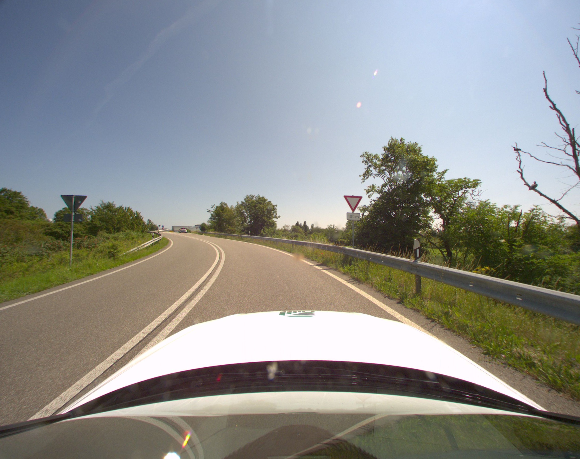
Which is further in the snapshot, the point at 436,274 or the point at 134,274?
the point at 134,274

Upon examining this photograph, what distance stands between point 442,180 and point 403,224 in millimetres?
2523

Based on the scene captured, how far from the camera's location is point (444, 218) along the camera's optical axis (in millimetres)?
8634

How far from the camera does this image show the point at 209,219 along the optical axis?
74.3 meters

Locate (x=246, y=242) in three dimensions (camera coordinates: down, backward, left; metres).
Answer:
(1.66, -26.09, 5.66)

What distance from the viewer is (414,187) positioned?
410 inches

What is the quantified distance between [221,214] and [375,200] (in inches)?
1888

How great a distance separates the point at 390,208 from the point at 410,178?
5.55ft

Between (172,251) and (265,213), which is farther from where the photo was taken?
(265,213)

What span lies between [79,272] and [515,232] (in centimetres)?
1459

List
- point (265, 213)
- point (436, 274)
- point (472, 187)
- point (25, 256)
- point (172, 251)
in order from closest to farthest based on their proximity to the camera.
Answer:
point (436, 274), point (472, 187), point (25, 256), point (172, 251), point (265, 213)

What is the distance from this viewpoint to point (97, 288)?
611cm

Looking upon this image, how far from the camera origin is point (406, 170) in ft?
34.7

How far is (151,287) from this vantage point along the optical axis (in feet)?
20.0

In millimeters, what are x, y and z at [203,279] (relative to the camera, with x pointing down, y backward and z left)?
(1610, -6924, 2902)

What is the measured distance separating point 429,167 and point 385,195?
2.31 meters

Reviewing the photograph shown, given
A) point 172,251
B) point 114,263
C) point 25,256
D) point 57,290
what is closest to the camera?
point 57,290

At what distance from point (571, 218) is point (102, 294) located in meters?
12.3

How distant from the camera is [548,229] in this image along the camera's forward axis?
5873 millimetres

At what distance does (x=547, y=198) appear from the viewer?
234 inches

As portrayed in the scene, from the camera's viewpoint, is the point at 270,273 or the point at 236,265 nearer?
the point at 270,273

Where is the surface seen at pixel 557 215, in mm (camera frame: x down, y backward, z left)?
(-393, -6518, -7900)

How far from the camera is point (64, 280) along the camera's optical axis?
6838 millimetres
